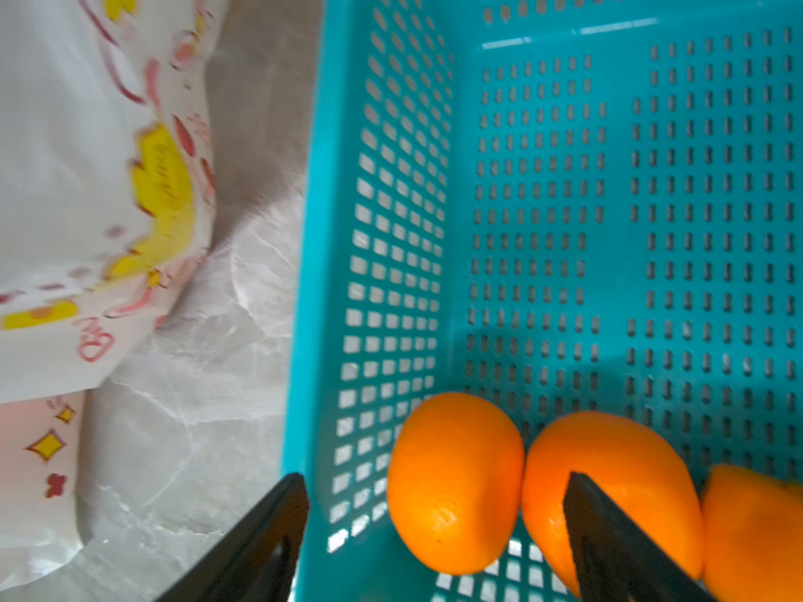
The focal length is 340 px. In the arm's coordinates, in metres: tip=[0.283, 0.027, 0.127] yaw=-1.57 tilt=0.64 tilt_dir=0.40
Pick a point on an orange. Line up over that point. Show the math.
Orange: pixel (457, 454)
Where the gripper would land: (466, 448)
Error right in the image ≈ -0.004 m
Error up in the image ≈ -0.003 m
Image right, in the arm's axes = (cos(yaw), sin(yaw)) = (cos(-1.57), sin(-1.57)) = (0.001, -1.000)
Image up, in the arm's axes = (-sin(yaw), cos(yaw)) = (1.000, 0.001)
Move = error right × image right + error up × image up = -0.004 × (0.001, -1.000) + (-0.003) × (1.000, 0.001) = (-0.003, 0.004) m
New position = tip + move = (0.283, 0.027) + (-0.003, 0.004) = (0.280, 0.031) m
Length of the move = √((-0.003)² + 0.004²) = 0.005 m
Already lined up (within 0.02 m)? 0.005 < 0.02, so yes
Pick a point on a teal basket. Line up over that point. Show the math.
Teal basket: pixel (611, 220)
Where the gripper would land: (466, 448)
Error right in the image ≈ 0.072 m
Error up in the image ≈ 0.106 m
Image right, in the arm's axes = (cos(yaw), sin(yaw)) = (cos(-1.57), sin(-1.57)) = (0.001, -1.000)
Image up, in the arm's axes = (-sin(yaw), cos(yaw)) = (1.000, 0.001)
Move = error right × image right + error up × image up = 0.072 × (0.001, -1.000) + 0.106 × (1.000, 0.001) = (0.106, -0.072) m
New position = tip + move = (0.283, 0.027) + (0.106, -0.072) = (0.389, -0.045) m
Length of the move = √(0.106² + (-0.072)²) = 0.128 m
Already lined up (within 0.02 m)? 0.128 ≥ 0.02, so no
